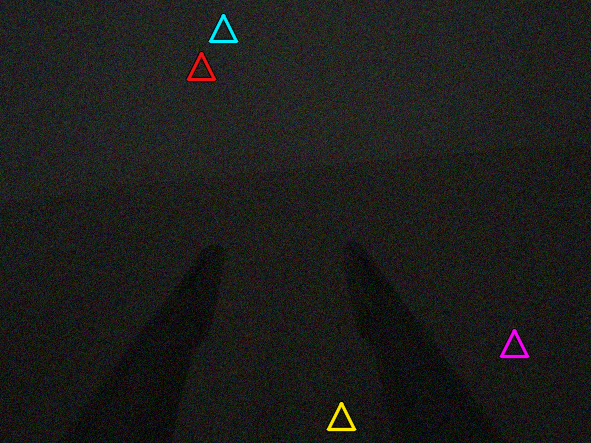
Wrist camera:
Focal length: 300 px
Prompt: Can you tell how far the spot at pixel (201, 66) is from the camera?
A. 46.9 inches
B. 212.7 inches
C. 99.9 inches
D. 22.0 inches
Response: D

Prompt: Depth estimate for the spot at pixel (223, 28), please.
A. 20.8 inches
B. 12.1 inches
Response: A

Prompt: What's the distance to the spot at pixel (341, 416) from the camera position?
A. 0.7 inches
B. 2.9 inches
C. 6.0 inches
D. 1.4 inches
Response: C

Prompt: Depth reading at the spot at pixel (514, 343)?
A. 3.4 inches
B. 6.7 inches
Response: B

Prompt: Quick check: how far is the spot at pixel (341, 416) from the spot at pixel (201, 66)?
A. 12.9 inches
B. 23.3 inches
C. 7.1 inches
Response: B

